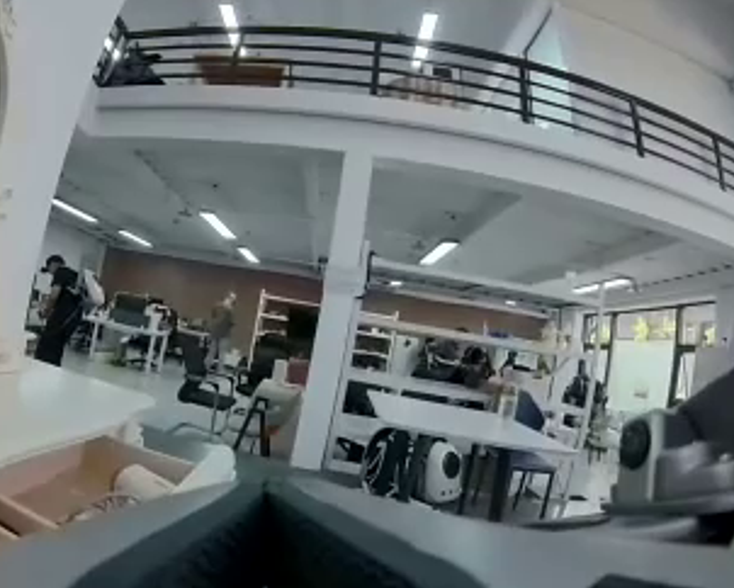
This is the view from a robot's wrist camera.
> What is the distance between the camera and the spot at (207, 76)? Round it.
284 centimeters
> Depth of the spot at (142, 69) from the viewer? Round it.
283 centimeters
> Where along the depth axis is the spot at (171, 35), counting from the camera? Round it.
279 centimeters
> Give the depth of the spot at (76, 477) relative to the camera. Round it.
47 centimeters
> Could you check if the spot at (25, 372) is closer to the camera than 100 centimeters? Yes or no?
Yes
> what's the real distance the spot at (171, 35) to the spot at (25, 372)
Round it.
372 centimeters
